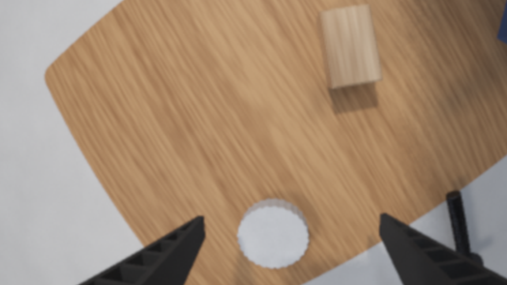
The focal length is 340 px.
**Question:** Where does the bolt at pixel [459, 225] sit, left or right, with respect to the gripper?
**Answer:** Right

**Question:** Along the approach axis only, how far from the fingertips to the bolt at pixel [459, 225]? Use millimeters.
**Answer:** Approx. 65 mm

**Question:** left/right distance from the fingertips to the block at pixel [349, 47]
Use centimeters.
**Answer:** Right by 3.2 cm

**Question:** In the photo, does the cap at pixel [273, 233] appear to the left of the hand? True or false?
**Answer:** True

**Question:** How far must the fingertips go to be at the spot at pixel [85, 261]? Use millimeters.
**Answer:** Approx. 222 mm

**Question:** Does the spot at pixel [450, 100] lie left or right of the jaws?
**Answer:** Right

